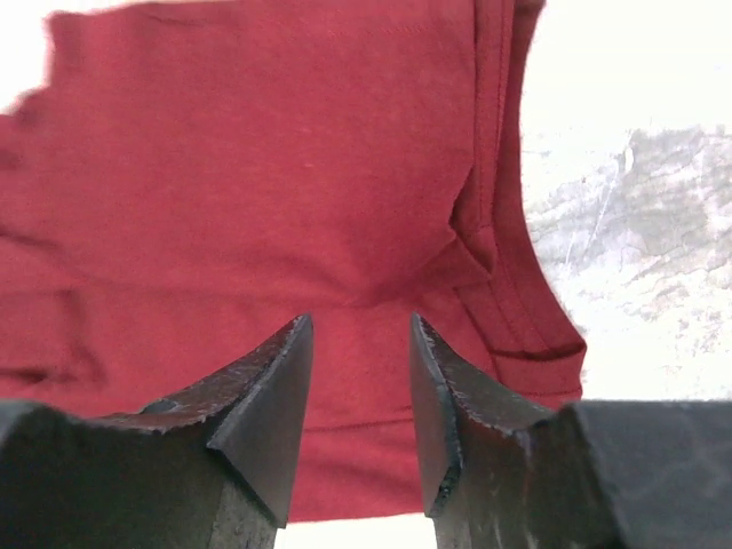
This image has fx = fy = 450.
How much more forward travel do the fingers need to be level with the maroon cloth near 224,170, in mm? Around 91 millimeters forward.
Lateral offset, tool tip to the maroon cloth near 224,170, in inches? Close to 2.6 inches left.
